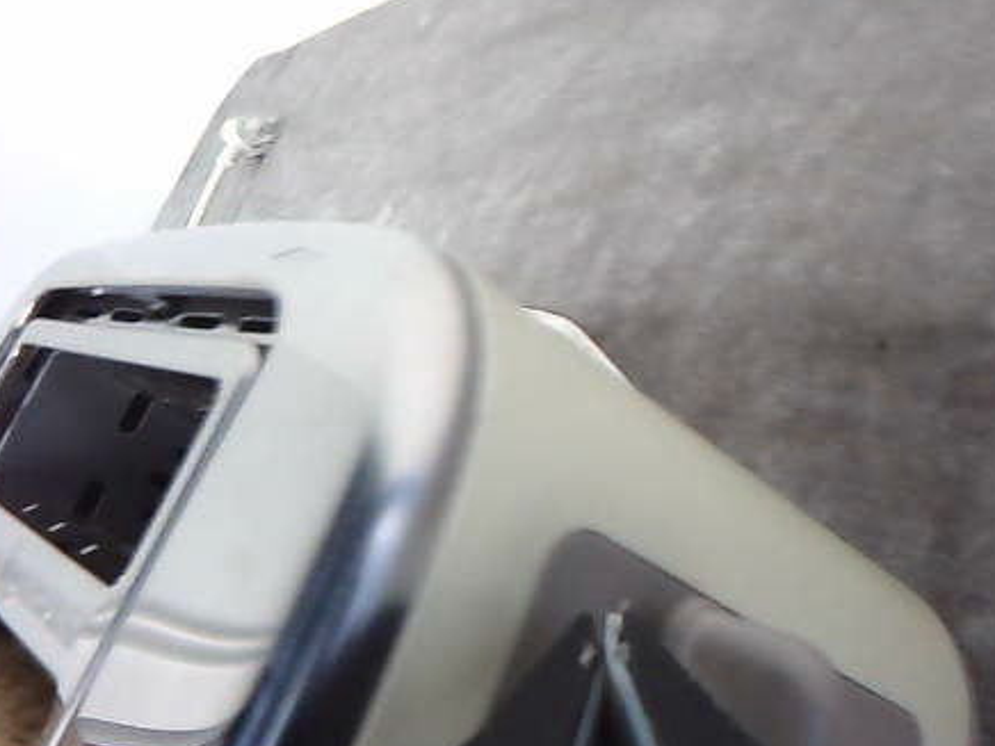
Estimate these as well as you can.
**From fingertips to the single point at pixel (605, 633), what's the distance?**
About 0.7 cm from the single point at pixel (605, 633).

